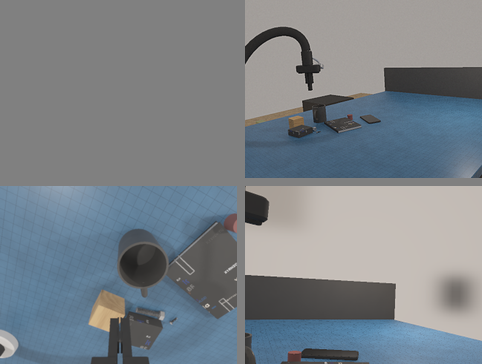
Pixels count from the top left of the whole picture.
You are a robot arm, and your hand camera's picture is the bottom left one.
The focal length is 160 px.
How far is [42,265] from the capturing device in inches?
12.35

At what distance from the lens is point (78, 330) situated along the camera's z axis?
39.5 centimetres

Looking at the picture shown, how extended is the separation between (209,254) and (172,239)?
7.2 cm

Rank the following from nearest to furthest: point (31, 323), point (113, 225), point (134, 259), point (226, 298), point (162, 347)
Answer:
point (113, 225), point (134, 259), point (226, 298), point (31, 323), point (162, 347)

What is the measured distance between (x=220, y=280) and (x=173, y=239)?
0.128 metres

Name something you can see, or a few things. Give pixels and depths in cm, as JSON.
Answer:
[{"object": "box", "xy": [143, 330], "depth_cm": 35.2}, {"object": "book", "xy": [209, 270], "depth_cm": 29.8}, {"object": "cube", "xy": [106, 310], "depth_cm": 29.4}, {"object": "mug", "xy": [141, 260], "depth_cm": 30.0}, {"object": "bolt", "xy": [151, 312], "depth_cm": 34.8}]

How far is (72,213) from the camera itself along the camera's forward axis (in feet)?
0.877

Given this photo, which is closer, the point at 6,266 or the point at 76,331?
the point at 6,266

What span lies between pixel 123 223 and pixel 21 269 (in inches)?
8.90

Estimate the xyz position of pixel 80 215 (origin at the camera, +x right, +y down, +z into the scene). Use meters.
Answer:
(-0.066, -0.103, 0.268)

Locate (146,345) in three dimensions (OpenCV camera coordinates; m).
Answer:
(0.067, 0.169, 0.374)

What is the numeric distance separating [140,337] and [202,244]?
0.239 metres

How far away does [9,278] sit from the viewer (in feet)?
1.081

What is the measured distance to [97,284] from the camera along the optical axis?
1.087 feet

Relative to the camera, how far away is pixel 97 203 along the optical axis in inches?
10.21

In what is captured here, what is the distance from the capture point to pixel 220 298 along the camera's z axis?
328 mm

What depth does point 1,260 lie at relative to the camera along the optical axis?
1.018 ft

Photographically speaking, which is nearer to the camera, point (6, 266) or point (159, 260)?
point (159, 260)
